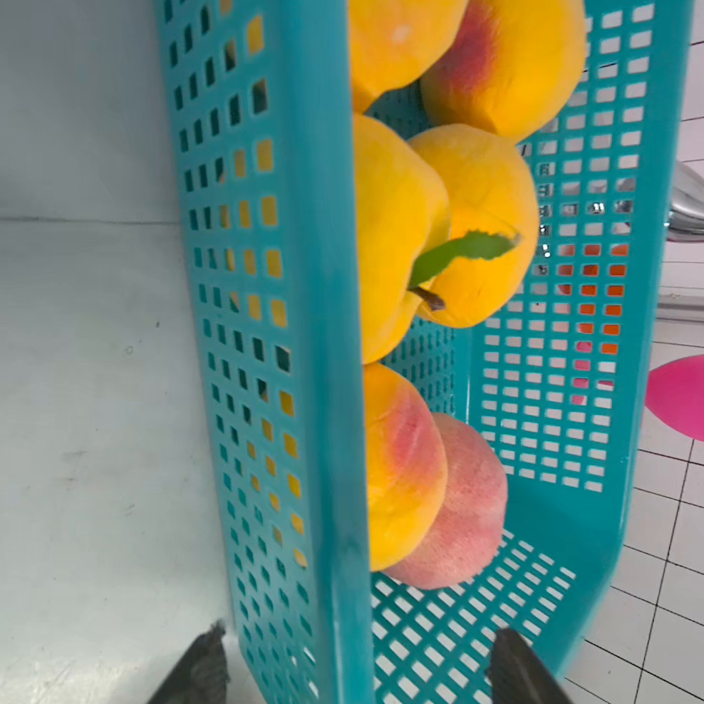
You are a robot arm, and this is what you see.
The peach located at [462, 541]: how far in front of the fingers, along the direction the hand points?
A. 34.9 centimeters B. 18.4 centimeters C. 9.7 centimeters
C.
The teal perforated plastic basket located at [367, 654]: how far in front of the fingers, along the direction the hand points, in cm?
0.9 centimeters
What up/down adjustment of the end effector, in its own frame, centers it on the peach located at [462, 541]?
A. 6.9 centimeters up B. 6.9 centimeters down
B.
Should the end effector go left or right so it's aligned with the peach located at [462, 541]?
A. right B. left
A.
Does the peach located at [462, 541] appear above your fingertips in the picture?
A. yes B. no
A.
